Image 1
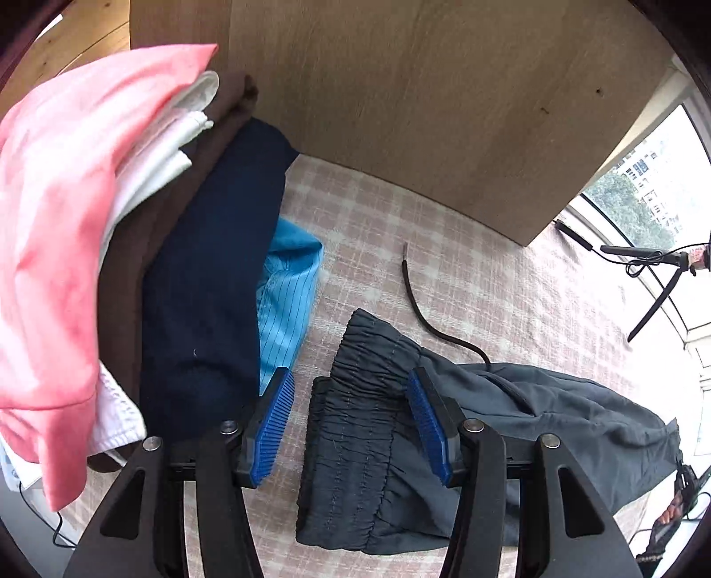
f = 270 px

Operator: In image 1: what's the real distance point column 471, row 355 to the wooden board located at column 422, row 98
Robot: 9.3 in
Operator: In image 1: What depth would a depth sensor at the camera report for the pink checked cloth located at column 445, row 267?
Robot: 10.1 in
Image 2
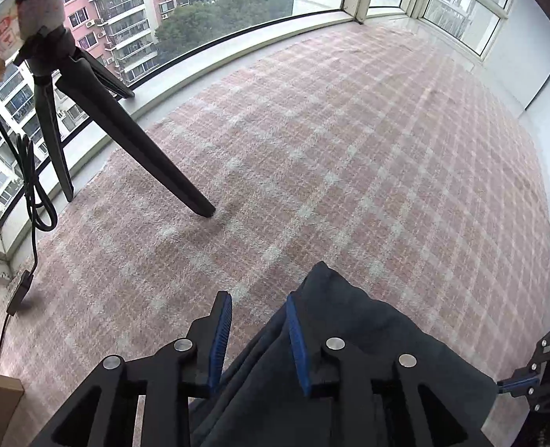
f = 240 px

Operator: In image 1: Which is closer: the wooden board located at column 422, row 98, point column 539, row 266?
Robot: the wooden board located at column 422, row 98
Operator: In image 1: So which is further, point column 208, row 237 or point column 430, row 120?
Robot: point column 430, row 120
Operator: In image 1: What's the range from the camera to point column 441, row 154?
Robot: 8.8 in
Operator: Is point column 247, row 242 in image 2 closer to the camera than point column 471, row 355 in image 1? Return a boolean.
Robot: true
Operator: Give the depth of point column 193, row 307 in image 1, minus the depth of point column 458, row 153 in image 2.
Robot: -5.4 in
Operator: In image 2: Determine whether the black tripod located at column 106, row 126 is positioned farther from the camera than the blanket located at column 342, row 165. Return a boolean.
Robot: false
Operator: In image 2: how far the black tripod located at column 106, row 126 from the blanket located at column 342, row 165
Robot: 7.4 in
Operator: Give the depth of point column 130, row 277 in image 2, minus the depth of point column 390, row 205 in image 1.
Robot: -4.4 in
